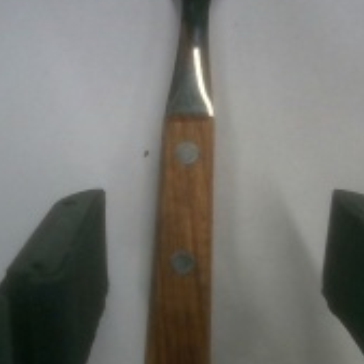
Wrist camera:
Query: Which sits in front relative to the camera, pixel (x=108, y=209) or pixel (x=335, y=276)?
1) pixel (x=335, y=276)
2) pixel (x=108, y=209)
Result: 1
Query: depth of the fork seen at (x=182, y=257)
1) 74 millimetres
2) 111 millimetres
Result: 2
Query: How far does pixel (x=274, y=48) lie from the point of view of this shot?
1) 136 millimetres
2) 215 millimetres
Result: 1
